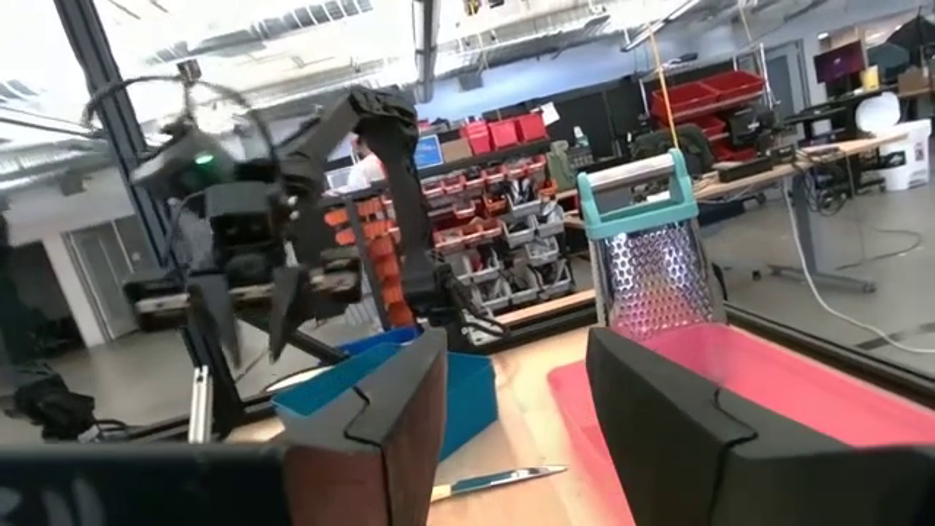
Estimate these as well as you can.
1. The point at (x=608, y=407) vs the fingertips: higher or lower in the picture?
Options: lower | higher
lower
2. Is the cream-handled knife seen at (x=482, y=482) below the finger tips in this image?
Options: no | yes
yes
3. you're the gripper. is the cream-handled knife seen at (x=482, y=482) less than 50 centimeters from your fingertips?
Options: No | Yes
Yes
